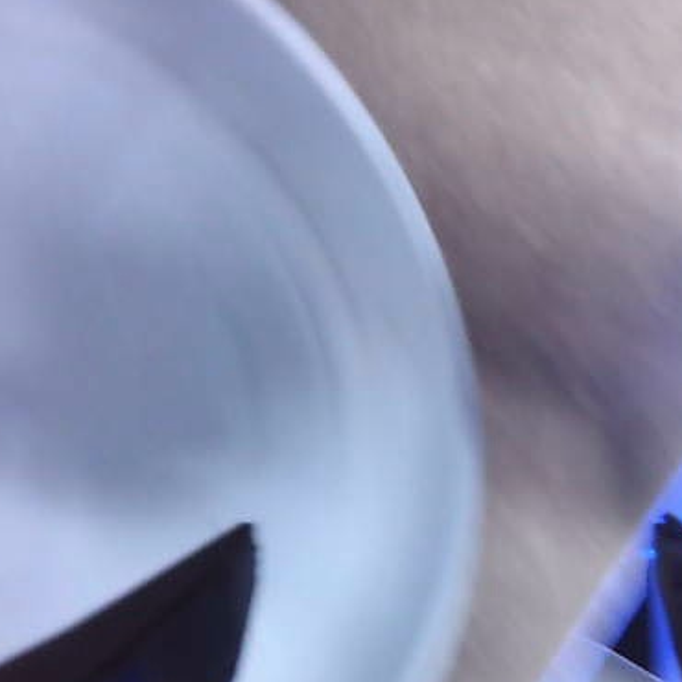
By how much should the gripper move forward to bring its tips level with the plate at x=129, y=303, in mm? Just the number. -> 52
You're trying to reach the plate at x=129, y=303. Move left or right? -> left
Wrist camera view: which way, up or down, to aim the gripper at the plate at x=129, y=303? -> up
